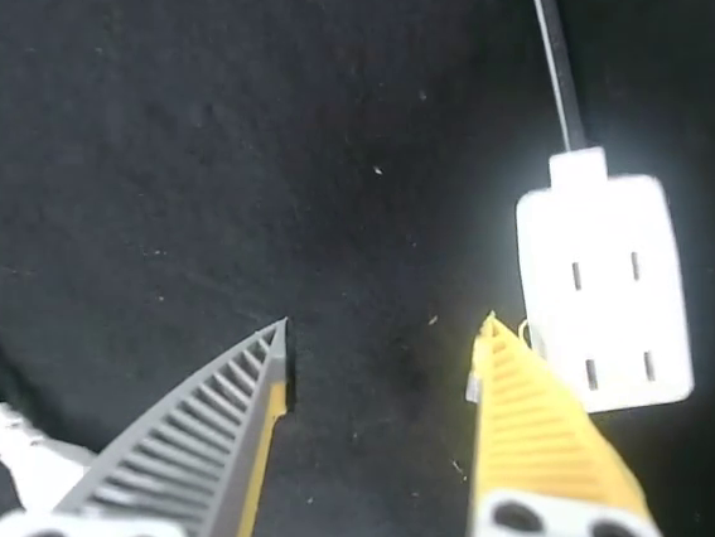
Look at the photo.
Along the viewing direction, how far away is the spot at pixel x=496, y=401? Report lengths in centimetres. about 10.4 cm
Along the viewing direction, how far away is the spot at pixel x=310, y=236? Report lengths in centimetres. about 14.5 cm
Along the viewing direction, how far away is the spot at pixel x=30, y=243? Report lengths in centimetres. about 15.1 cm
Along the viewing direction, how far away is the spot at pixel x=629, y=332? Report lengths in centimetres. about 11.9 cm
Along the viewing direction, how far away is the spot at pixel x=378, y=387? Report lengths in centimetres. about 15.1 cm
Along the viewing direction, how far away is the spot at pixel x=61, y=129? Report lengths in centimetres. about 14.5 cm
